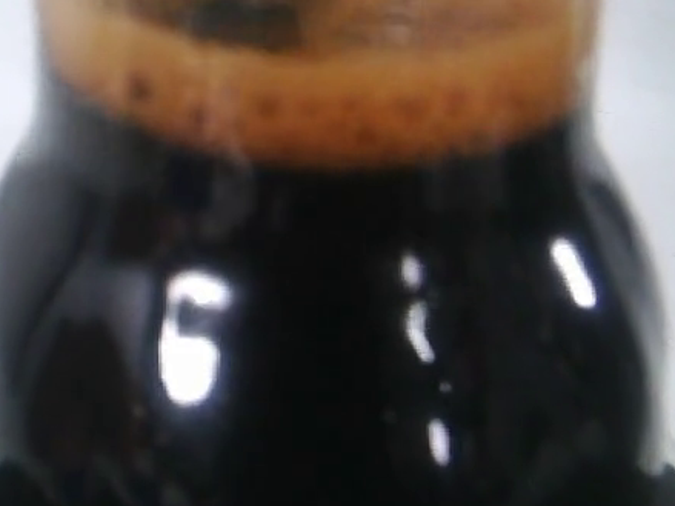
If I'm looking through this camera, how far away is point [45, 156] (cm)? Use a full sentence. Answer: From the lens, point [45, 156] is about 35.9cm away.
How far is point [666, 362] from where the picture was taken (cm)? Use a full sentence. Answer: The range from the camera to point [666, 362] is 30.1cm.
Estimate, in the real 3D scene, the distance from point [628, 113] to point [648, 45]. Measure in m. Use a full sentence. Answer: Point [648, 45] lies at a distance from point [628, 113] of about 0.106m.
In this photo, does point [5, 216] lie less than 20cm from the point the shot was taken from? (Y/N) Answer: N.
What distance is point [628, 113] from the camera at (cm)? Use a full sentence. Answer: In camera coordinates, point [628, 113] has a depth of 45.3cm.
